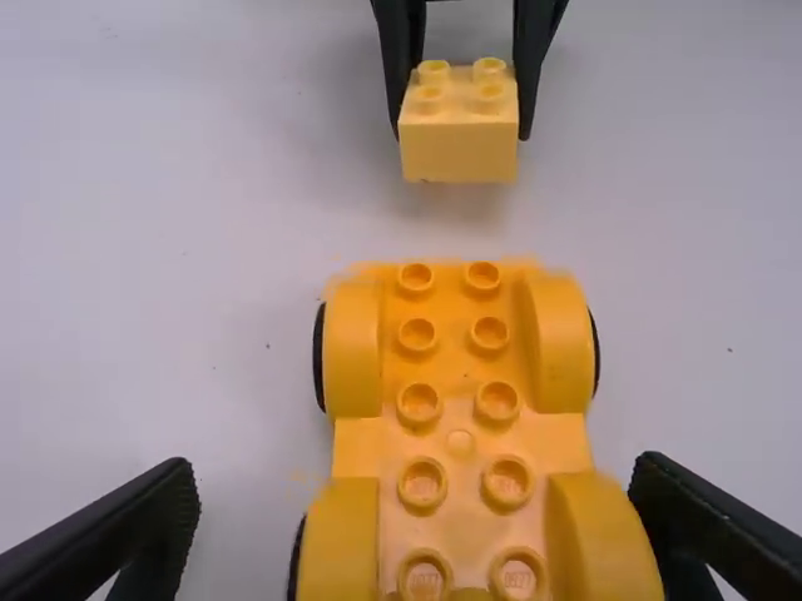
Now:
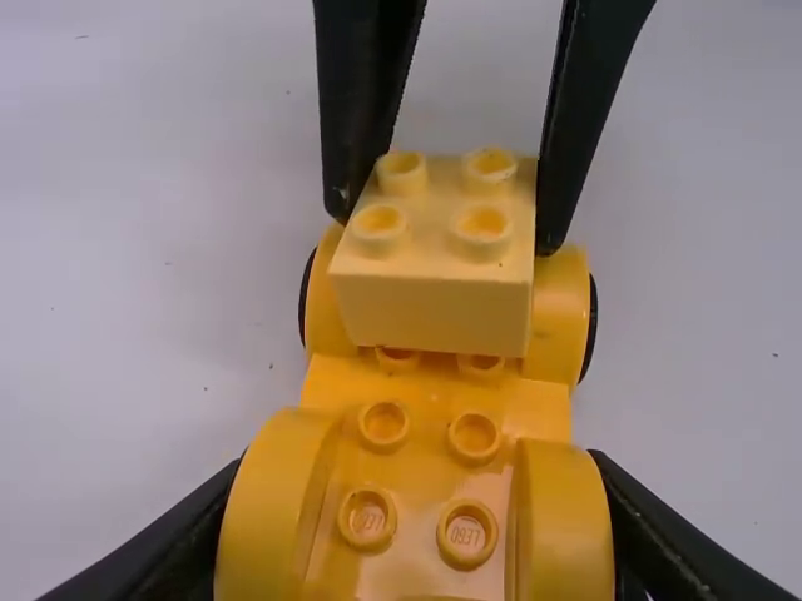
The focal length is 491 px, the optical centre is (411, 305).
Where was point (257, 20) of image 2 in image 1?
[274, 20]
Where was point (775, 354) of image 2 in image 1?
[734, 349]
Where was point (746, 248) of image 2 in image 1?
[719, 249]
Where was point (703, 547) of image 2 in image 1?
on the gripper
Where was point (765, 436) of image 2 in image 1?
[714, 422]
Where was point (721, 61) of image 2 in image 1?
[718, 65]
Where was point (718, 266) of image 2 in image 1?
[691, 265]
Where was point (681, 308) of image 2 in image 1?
[650, 304]
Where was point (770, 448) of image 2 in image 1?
[718, 433]
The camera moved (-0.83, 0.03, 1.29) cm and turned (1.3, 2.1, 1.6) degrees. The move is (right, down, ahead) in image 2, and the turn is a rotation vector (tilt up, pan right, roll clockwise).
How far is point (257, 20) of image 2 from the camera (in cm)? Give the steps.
Match in image 1: (274, 20)
Lens distortion: small
With the camera's turn undone = (274, 20) rotated by (-1.3, -2.1, -1.6) degrees = (249, 36)
Disparity in y = 36 - 20 = 16 px
Pixels from centre = 36 - 305 = -269 px
Depth = (focal length * move down - pixels from centre * move ahead) / disparity = (491 * 0.03 - (-269) * 1.29) / 16 = (14.73 - (-347.01)) / 16 = 361.74 / 16 = 22.6 cm
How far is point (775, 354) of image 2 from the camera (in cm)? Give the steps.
Match in image 1: (734, 349)
Lens distortion: small
With the camera's turn undone = (734, 349) rotated by (-1.3, -2.1, -1.6) degrees = (711, 351)
Disparity in x = 711 - 775 = -64 px
Pixels from centre = 711 - 411 = 300 px
Depth = (focal length * move right - pixels from centre * move ahead) / disparity = (491 * (-0.83) - 300 * 1.29) / (-64) = (-407.53 - 387) / (-64) = -794.53 / (-64) = 12.4 cm
